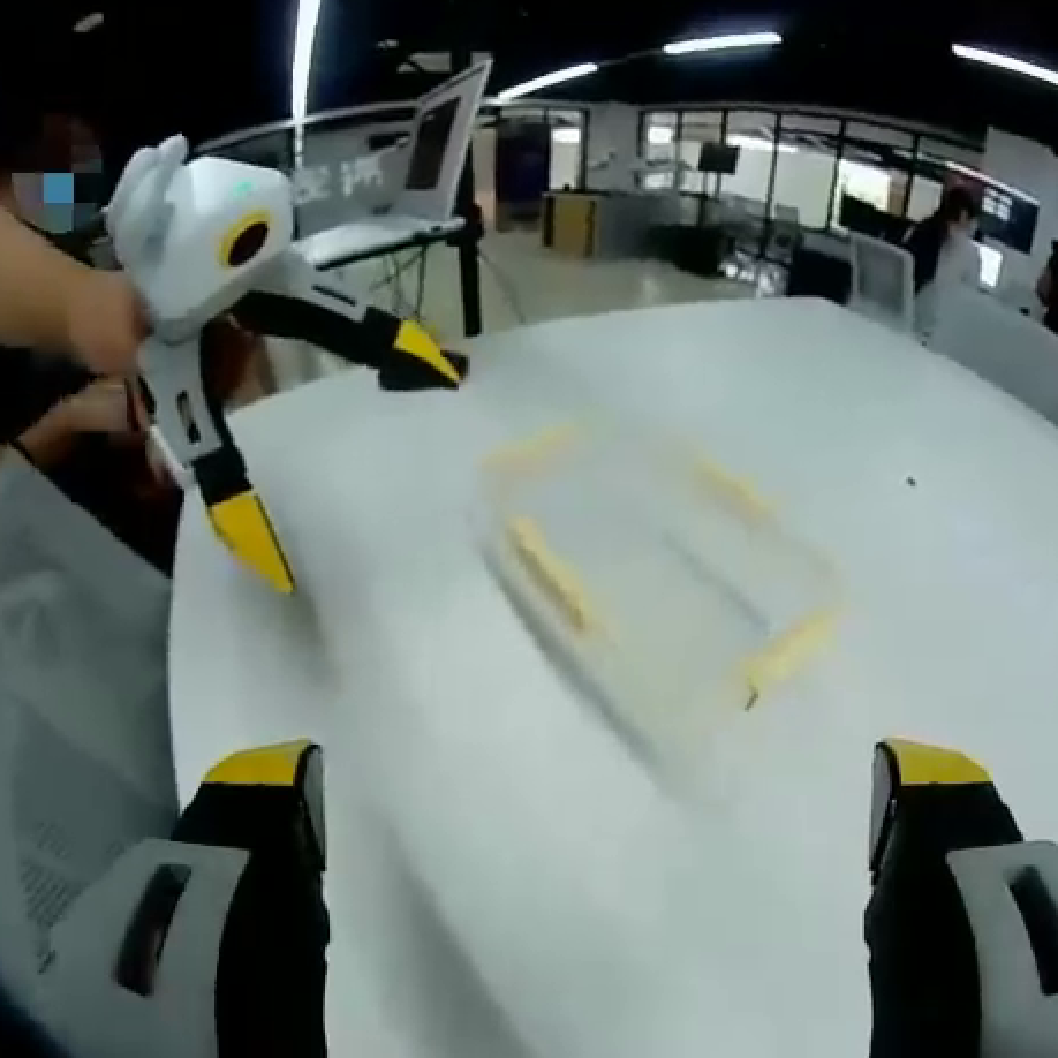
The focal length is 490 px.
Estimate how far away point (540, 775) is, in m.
0.197
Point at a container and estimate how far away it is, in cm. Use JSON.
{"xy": [658, 563], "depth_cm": 30.2}
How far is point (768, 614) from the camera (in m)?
0.273
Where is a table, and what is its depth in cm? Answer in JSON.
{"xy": [542, 874], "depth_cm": 16.1}
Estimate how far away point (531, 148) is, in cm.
430.3
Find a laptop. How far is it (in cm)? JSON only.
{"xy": [416, 171], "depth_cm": 62.7}
